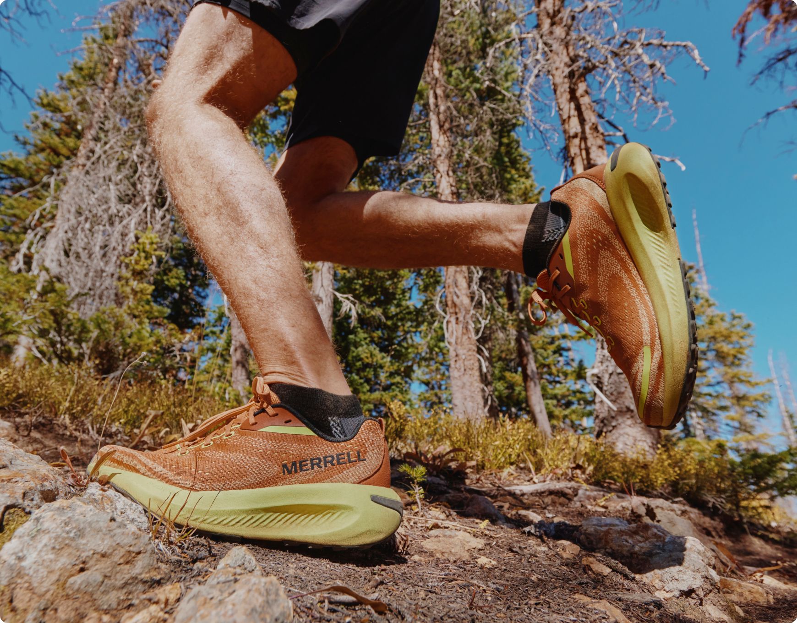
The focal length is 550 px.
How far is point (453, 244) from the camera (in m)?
0.696
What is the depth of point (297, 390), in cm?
53.3
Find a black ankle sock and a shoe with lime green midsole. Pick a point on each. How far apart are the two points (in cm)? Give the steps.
Black ankle sock: at (322, 409), depth ≈ 54.0 cm
Shoe with lime green midsole: at (273, 510), depth ≈ 51.7 cm
Difference across the image ≈ 10.1 cm
Depth difference = 54.0 − 51.7 = 2.3 cm
Straight-line distance = √(difference across the image² + depth difference²) = √(10.1² + 2.3²) = 10.4 cm
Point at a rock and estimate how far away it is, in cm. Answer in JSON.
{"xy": [652, 555], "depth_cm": 62.0}
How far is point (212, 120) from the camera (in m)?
0.561
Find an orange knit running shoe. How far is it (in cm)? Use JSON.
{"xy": [267, 477], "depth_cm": 52.6}
